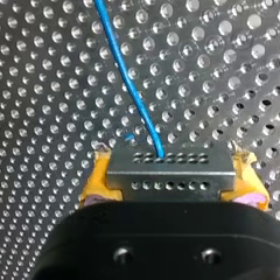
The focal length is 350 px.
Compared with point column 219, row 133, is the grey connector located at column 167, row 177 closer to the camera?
Yes
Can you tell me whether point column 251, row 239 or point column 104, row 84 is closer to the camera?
Point column 251, row 239
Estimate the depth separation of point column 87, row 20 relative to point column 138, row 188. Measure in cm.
16.6 centimetres
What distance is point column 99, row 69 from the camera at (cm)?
30.2 centimetres
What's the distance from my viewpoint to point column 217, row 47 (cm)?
25.1 centimetres
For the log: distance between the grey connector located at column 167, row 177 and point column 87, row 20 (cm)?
20.7 centimetres
